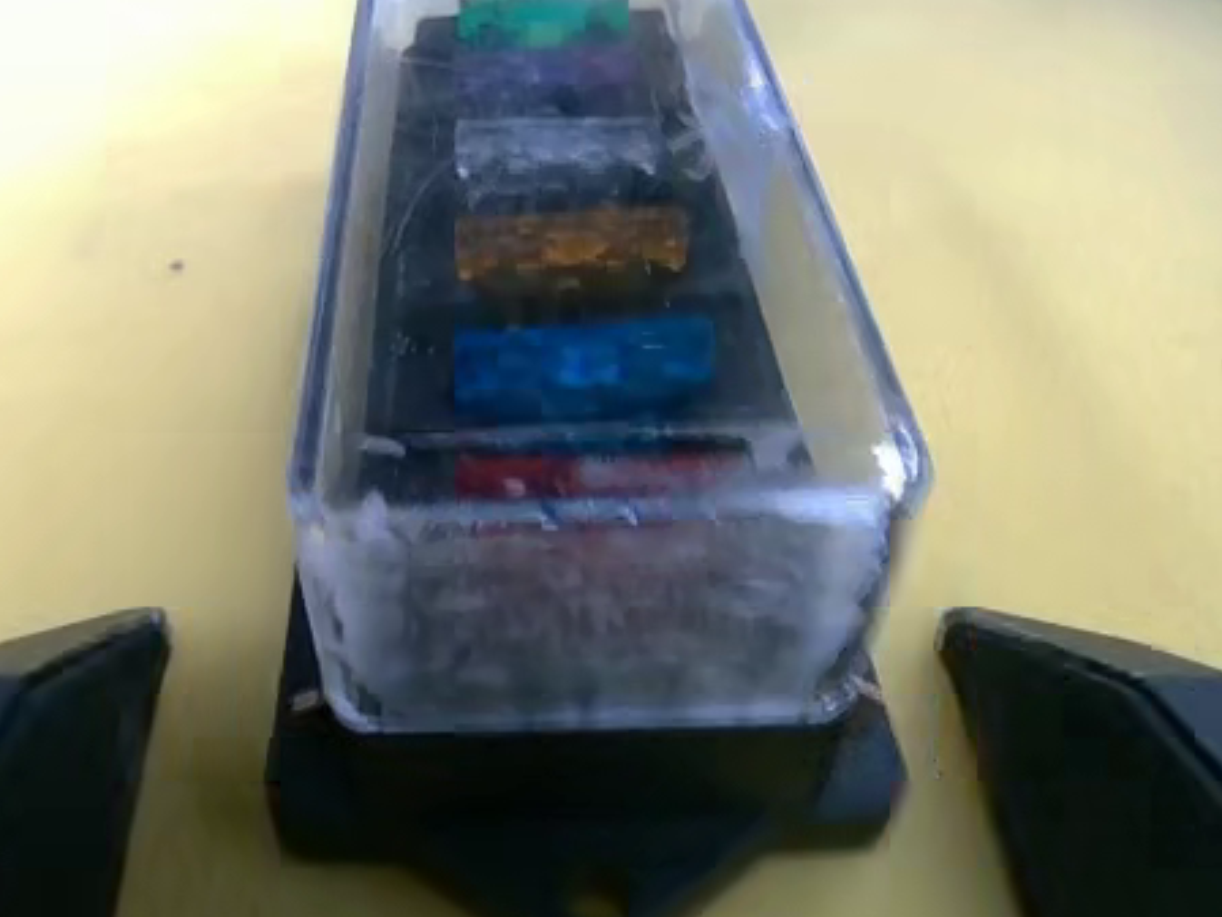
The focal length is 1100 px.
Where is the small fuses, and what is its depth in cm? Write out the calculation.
Location: (572, 360)
Endpoints: (454, 379), (712, 362)
Span in pixels = sqrt((712 - 454)^2 + (379 - 362)^2) = 259 px
True span ≈ 1.9 cm
Distance = focal length * true span / span in pixels = 1100 * 1.9 / 259 = 8.1 cm
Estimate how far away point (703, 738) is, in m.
0.080
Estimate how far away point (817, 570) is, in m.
0.070
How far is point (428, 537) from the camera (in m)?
0.071
